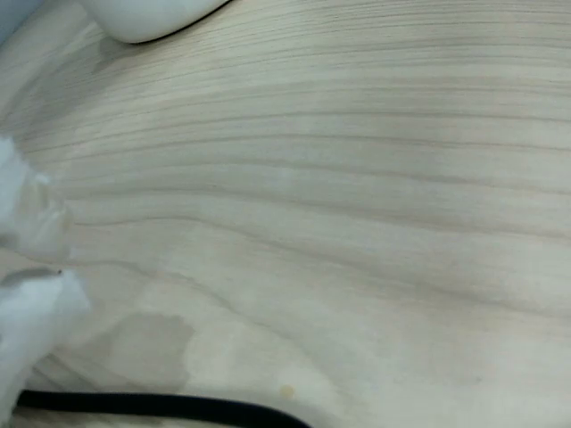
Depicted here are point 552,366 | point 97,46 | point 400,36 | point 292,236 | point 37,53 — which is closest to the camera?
point 552,366

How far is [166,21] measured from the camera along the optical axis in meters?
0.165

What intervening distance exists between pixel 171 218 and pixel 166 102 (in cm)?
4.8

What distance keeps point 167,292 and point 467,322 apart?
0.186 feet

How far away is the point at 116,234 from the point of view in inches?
4.58

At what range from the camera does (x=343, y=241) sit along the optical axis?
0.295 feet

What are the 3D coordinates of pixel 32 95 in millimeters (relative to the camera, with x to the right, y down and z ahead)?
(-132, -62, 212)

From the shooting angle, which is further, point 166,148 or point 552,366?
point 166,148

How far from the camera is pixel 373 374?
0.241ft

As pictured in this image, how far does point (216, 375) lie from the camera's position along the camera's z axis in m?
0.083

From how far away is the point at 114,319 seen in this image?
100 millimetres

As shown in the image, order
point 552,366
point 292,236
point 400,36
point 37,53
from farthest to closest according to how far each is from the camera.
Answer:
point 37,53 → point 400,36 → point 292,236 → point 552,366

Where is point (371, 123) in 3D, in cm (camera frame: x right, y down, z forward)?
(1.2, -2.1, 10.5)

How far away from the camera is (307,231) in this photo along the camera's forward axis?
95 mm

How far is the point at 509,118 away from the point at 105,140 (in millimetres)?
113

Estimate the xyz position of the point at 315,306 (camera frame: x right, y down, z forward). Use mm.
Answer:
(1, 13, 84)

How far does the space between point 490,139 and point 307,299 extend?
0.142 feet

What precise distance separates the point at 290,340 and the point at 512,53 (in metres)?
0.076

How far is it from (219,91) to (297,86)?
0.97 inches

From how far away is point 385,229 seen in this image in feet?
0.289

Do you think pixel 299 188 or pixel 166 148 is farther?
pixel 166 148

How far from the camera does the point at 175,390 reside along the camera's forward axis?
84 mm
